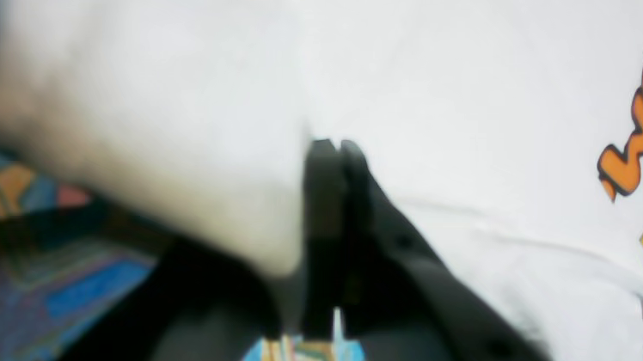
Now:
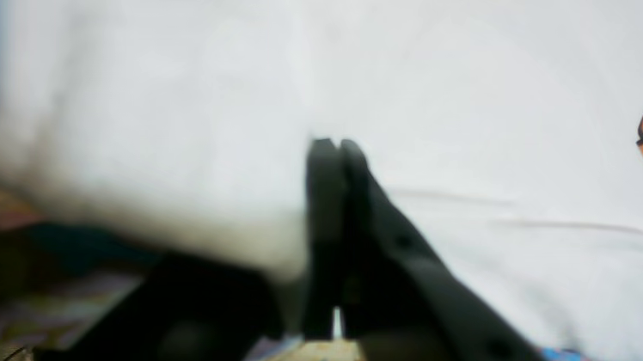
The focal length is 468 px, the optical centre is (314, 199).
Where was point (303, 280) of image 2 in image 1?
moved
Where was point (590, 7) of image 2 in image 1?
hidden
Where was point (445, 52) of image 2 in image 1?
hidden
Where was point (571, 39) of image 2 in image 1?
hidden
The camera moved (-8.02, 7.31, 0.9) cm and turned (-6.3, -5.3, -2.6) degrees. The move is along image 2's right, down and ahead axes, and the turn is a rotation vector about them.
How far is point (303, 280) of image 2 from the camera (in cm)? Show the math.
In image 1: it moved, so can't triangulate
Depth by eye ≈ 9.7 cm
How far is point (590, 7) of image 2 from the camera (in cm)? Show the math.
In image 1: hidden, so can't triangulate
Depth by eye ≈ 17.2 cm
